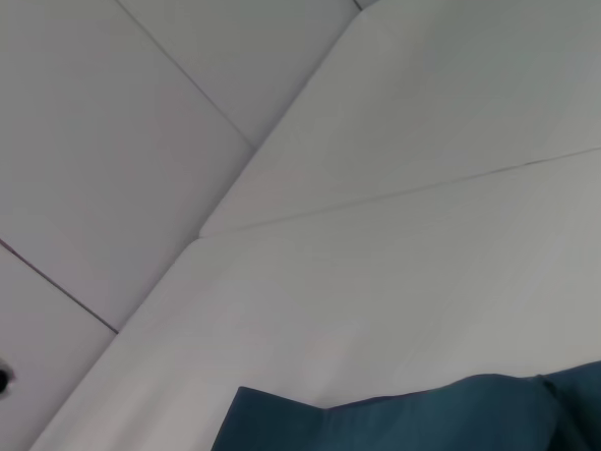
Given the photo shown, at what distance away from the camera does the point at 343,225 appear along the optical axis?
627mm

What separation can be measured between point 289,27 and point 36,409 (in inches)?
28.65

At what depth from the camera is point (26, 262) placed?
0.828m

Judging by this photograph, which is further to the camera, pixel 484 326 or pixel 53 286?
pixel 53 286

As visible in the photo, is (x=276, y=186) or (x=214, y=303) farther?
(x=276, y=186)

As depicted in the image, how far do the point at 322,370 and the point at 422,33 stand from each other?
1.880 ft

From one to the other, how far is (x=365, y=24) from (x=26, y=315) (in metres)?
0.729

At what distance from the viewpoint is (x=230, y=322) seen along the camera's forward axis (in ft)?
2.143

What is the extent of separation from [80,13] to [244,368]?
1.919ft

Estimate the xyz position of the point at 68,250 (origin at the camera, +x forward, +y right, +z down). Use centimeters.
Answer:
(85.8, -31.8, 3.5)

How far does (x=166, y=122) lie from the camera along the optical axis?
3.119ft

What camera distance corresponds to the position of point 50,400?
832mm

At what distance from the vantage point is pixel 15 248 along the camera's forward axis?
2.693 ft

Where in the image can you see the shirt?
(407, 436)

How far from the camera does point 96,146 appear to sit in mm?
886

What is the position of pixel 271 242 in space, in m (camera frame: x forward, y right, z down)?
(0.725, -0.035, 0.020)

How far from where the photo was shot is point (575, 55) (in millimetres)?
548

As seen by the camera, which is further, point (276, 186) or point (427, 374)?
point (276, 186)
